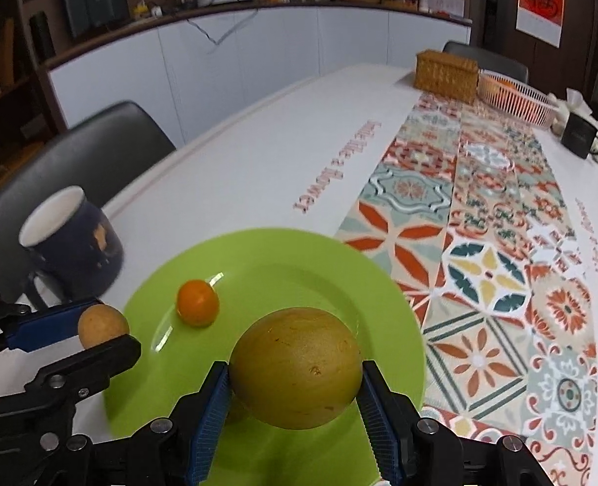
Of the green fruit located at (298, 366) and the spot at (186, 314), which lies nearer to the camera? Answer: green fruit located at (298, 366)
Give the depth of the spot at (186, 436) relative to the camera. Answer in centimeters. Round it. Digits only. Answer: 7
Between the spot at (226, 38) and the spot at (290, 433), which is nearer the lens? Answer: spot at (290, 433)
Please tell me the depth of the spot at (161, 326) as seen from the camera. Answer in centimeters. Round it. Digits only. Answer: 20
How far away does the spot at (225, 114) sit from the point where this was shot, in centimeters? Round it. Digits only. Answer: 116
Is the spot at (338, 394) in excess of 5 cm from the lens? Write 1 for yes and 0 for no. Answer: 1
